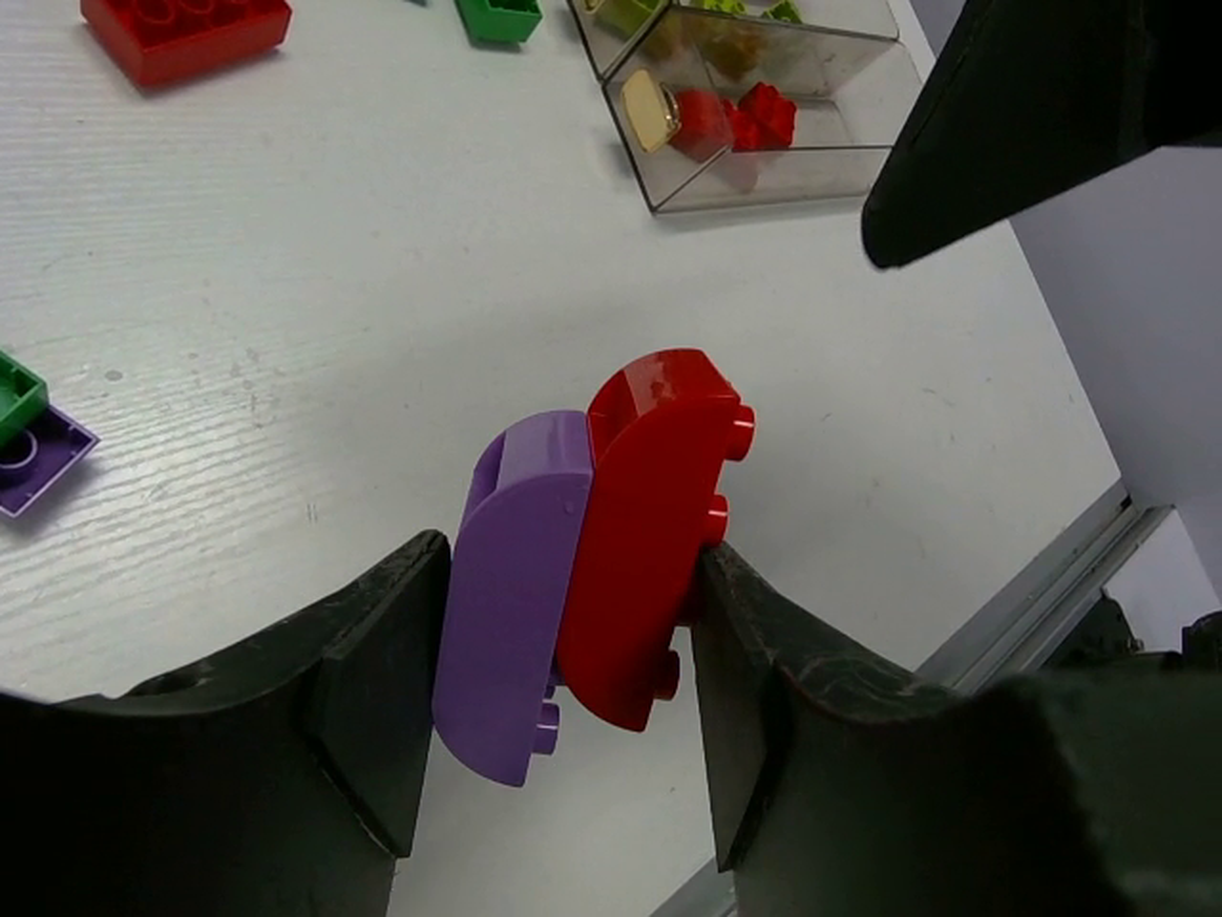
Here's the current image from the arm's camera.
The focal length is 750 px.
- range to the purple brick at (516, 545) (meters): 0.12
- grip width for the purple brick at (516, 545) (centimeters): 2
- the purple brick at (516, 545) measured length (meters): 0.06
